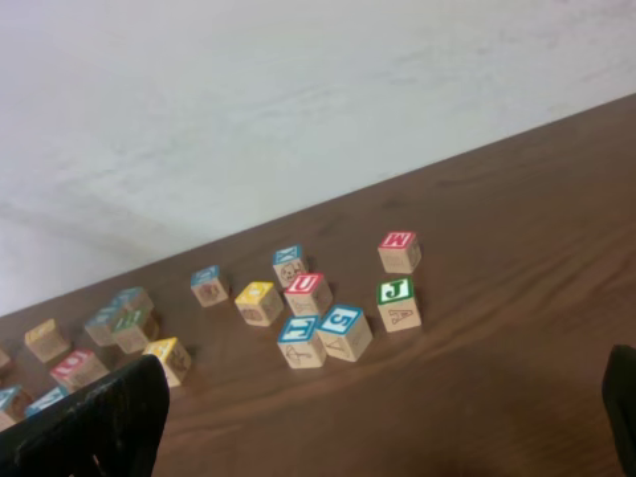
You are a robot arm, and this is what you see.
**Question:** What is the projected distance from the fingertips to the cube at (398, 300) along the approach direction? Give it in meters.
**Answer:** The cube at (398, 300): 0.219 m.

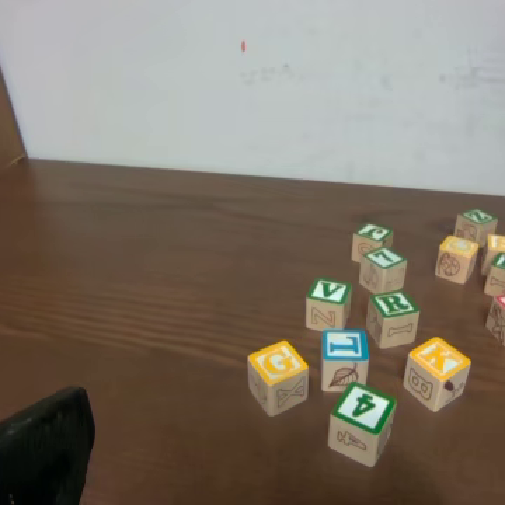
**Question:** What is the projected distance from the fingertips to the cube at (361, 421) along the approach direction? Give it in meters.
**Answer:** The cube at (361, 421): 0.118 m.

